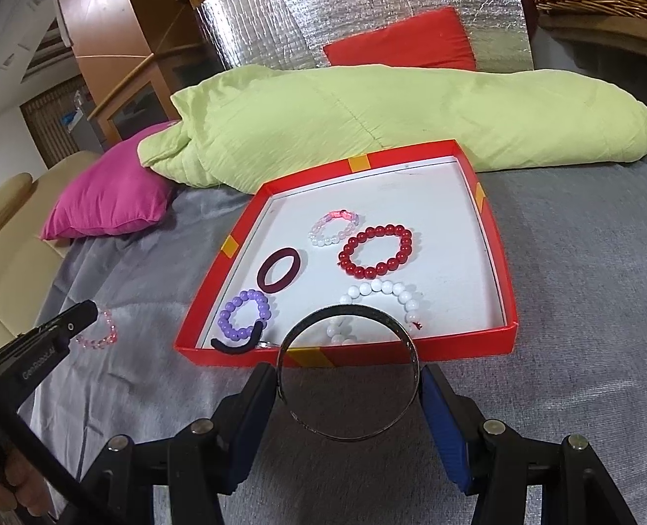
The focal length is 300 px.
How far does the point at column 188, row 245 lie from the point of view of this shot? Answer in cm.
45.3
The point at column 257, row 360 — depth? Answer in cm.
20.4
What's the as-the-crow-flies distance from the point at column 291, row 192 to the point at column 185, row 304? Answer in cm.
20.4
